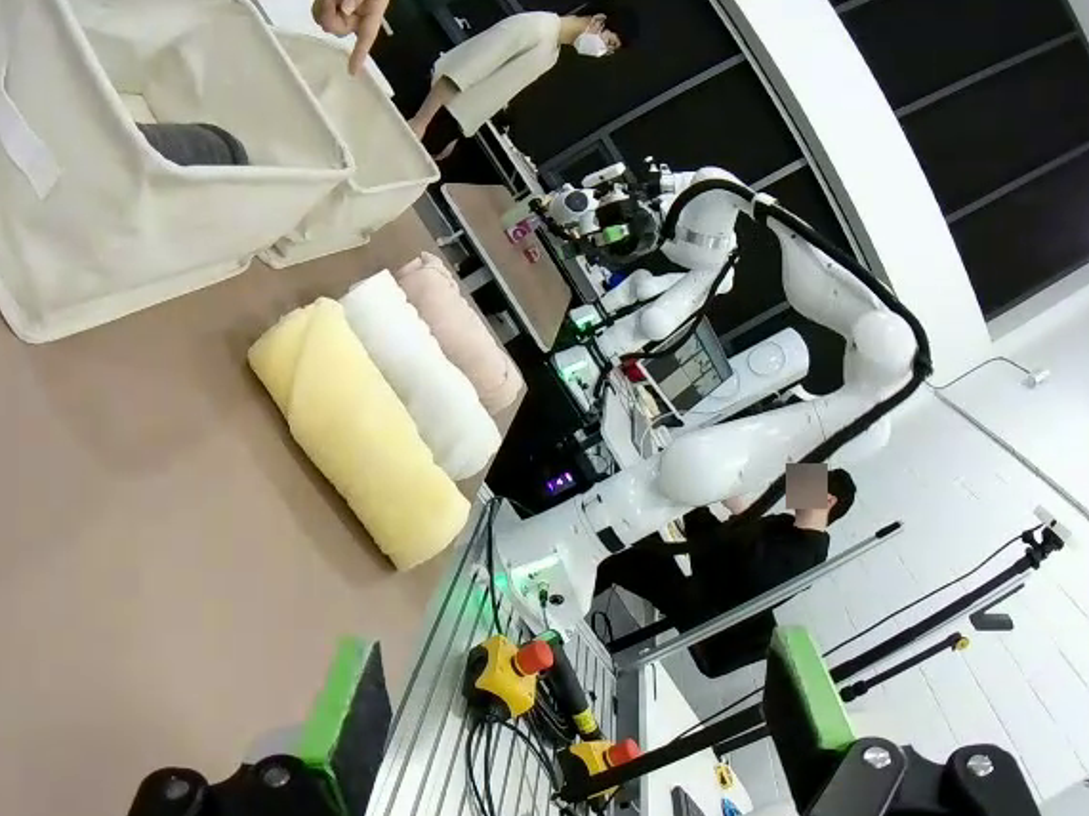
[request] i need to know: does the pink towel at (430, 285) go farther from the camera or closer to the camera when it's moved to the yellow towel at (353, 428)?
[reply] closer
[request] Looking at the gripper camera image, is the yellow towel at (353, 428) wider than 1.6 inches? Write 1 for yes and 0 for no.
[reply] 1
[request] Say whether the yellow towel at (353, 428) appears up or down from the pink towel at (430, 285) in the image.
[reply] down
